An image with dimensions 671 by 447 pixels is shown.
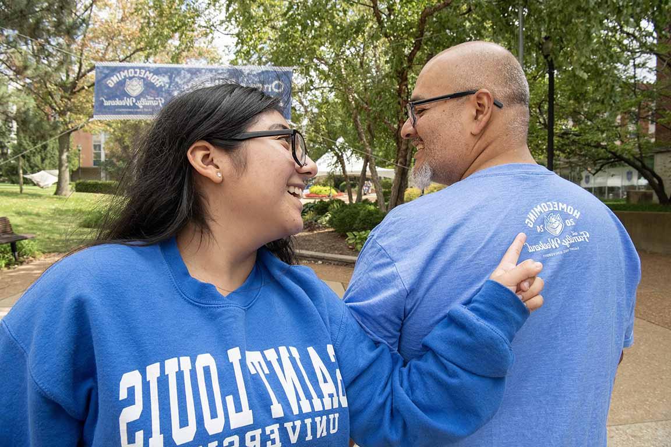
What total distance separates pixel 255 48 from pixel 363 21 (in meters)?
3.85

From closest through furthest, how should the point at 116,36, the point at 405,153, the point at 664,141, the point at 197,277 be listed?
the point at 197,277 → the point at 405,153 → the point at 664,141 → the point at 116,36

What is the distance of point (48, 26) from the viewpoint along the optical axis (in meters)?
15.8

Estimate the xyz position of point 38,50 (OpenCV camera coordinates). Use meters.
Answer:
(-10.21, -5.93, 16.80)

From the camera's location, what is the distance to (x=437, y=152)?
69.8 inches

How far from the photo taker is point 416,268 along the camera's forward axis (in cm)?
137

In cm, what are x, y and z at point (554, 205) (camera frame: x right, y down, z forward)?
(64, -5, 142)

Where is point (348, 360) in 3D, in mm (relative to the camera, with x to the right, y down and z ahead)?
(36, 390, 1392)

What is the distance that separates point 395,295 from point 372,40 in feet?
31.4

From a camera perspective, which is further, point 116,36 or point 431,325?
point 116,36

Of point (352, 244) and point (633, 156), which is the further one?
point (633, 156)

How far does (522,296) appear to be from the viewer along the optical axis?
1.27 meters

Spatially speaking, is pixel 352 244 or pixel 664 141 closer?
pixel 352 244

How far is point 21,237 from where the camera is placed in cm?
926

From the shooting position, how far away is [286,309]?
1.41 meters

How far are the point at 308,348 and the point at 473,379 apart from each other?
1.45ft

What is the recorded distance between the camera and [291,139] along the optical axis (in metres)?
1.49

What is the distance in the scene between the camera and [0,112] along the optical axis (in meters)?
15.3

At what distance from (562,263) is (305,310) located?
74cm

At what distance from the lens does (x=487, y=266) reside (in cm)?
135

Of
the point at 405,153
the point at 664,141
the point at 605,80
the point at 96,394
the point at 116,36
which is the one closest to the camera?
the point at 96,394

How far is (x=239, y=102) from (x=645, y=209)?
15153mm

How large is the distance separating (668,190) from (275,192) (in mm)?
20458
